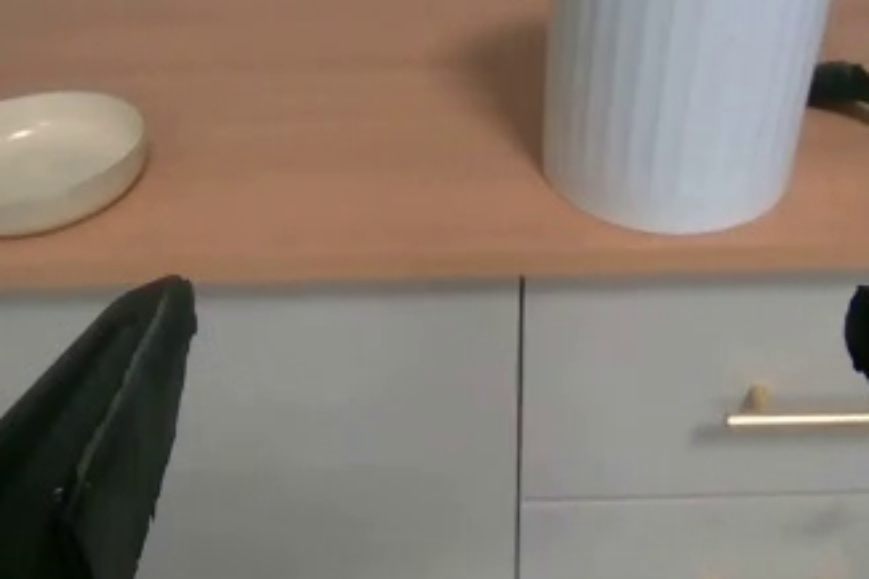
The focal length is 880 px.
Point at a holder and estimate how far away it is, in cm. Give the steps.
Location: (694, 25)
Edges: (550, 32), (819, 45)
Apparent size = sqrt((819 - 550)^2 + (45 - 32)^2) = 269 px
Physical size: about 12.6 cm
Depth = focal length * physical size / apparent size = 880 * 12.6 / 269 = 41.2 cm
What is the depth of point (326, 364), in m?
0.519
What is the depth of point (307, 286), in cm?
47.4
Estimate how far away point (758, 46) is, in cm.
39.0
